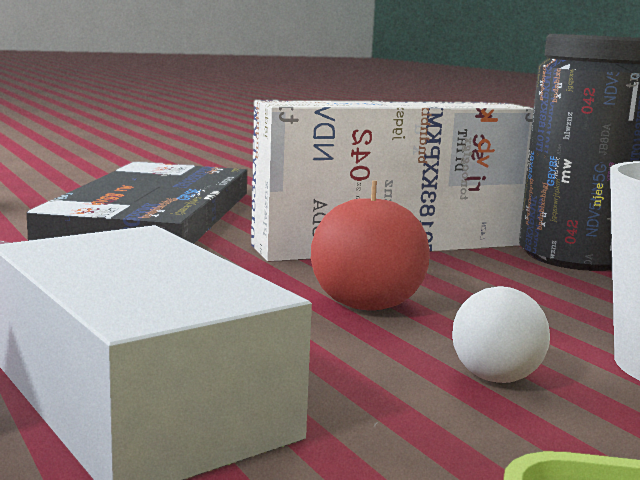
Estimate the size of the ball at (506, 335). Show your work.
Actual size ≈ 3.9 cm
Edge pixels: (452, 335), (549, 335)
Size in pixels = 549 − 452 = 97 px
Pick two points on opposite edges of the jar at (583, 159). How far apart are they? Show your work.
Actual size ≈ 14.1 cm
Edge pixels: (571, 268), (597, 36)
Size in pixels = √((597 − 571)² + (268 − 36)²) = 233 px
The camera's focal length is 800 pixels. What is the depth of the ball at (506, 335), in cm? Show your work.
Depth = focal length × actual size ÷ size in pixels = 800 × 3.9 ÷ 97 = 32.2 cm
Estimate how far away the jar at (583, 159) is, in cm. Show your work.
Depth = focal length × actual size ÷ size in pixels = 800 × 14.1 ÷ 233 = 48.4 cm
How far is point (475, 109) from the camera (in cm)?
51.3
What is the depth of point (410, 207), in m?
0.515
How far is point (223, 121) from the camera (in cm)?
116.5
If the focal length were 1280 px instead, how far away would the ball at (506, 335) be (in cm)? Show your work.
Depth = focal length × actual size ÷ size in pixels = 1280 × 3.9 ÷ 97 = 51.5 cm
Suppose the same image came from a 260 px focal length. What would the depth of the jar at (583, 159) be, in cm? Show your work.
Depth = focal length × actual size ÷ size in pixels = 260 × 14.1 ÷ 233 = 15.7 cm
